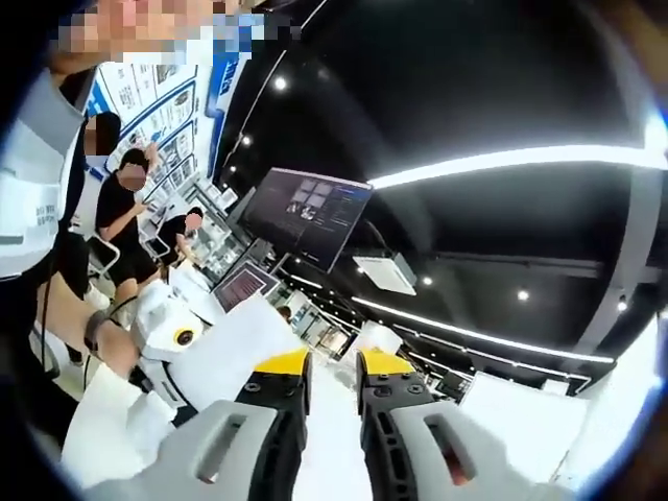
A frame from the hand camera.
From where the picture was taken, the spot at x=165, y=170 is about 7 feet away.
The spot at x=331, y=338 is at a depth of 16 feet.
The estimated depth of the spot at x=515, y=310 from the camera is 8 feet.
The estimated depth of the spot at x=221, y=194 from the camera is 14 feet.
The spot at x=195, y=127 is at a depth of 7 feet.
Seen from the camera, the spot at x=276, y=173 lies at a depth of 3 feet.
From the lens, the spot at x=477, y=240 is about 7 feet away.
